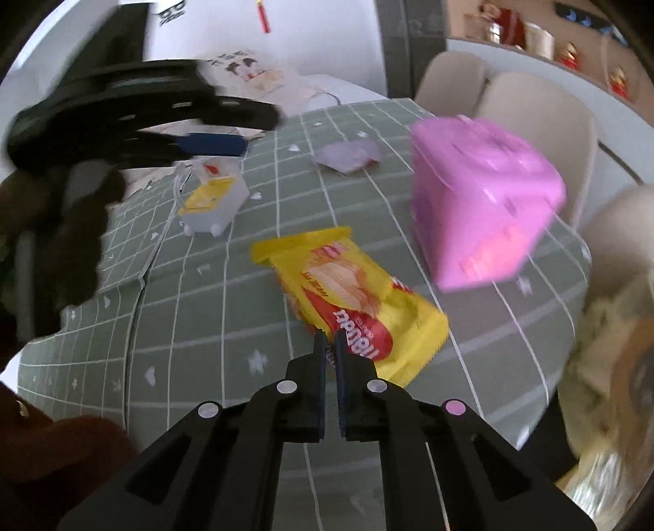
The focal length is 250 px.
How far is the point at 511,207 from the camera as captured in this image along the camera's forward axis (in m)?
0.09

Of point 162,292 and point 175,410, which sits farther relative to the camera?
point 162,292

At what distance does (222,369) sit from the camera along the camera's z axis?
0.15 meters

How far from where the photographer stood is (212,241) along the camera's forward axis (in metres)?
0.23

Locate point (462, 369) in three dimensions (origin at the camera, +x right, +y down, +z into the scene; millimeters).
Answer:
(80, 56, 127)

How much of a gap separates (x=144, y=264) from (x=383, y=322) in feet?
0.87

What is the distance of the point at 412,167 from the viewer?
0.841 feet

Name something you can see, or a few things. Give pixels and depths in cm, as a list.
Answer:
- pink bin [482, 196]: 9.1 cm
- yellow snack wrapper [351, 298]: 13.8 cm
- purple wrapper [347, 154]: 29.1 cm

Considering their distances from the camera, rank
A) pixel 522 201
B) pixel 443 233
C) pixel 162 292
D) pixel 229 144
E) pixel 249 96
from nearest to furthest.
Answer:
pixel 522 201
pixel 443 233
pixel 229 144
pixel 162 292
pixel 249 96

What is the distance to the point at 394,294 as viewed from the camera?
14.0 cm

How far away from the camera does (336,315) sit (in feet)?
0.43

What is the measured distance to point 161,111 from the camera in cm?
9.4

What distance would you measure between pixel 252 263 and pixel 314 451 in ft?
0.50

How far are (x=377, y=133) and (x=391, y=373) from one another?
33.6 centimetres

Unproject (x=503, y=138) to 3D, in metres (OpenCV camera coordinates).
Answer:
(0.098, -0.076, 0.099)

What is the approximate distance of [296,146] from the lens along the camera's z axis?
13.12 inches

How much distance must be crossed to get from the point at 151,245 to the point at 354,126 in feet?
1.12
